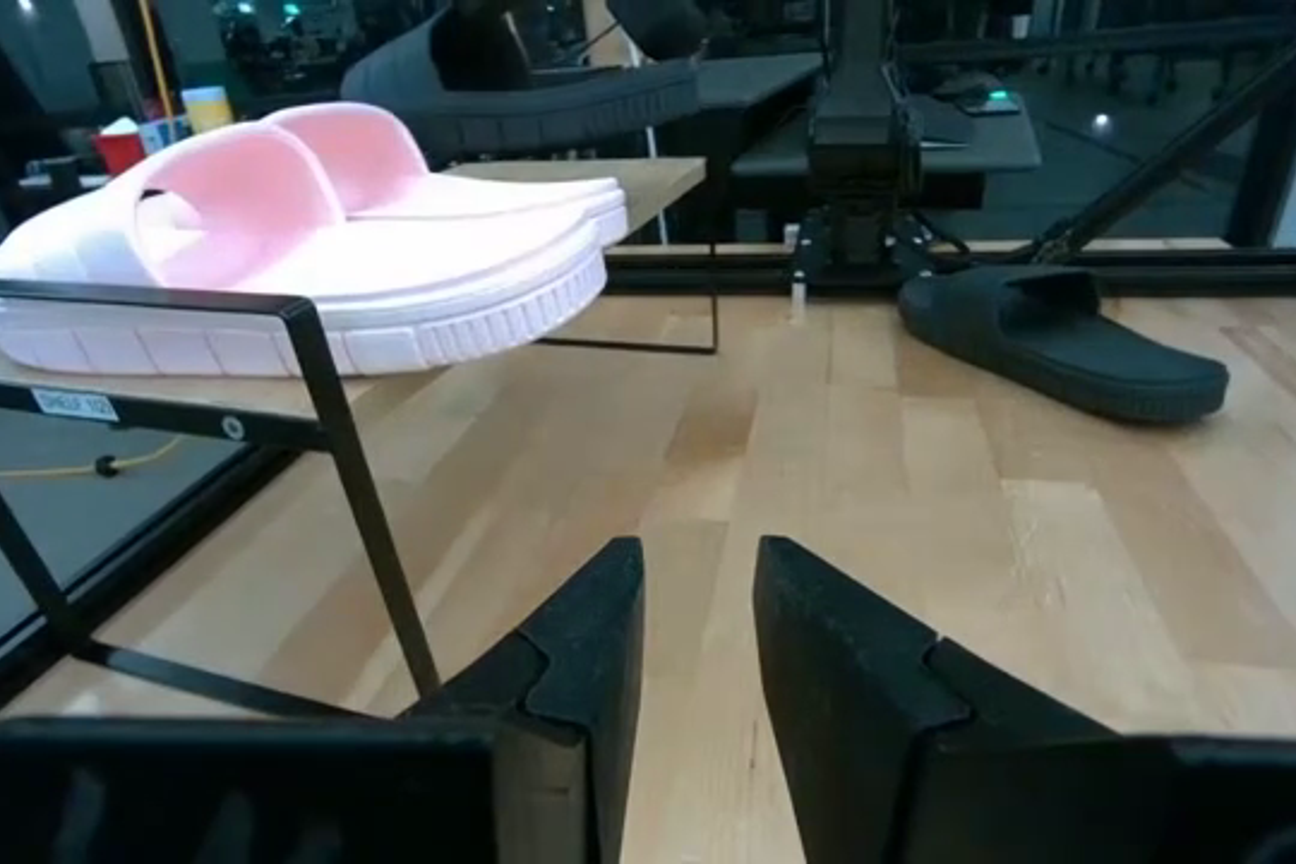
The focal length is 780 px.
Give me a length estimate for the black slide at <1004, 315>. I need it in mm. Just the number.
221

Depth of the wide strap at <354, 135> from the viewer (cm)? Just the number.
35.7

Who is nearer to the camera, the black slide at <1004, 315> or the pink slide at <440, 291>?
pink slide

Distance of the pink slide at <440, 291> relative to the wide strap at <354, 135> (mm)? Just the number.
182

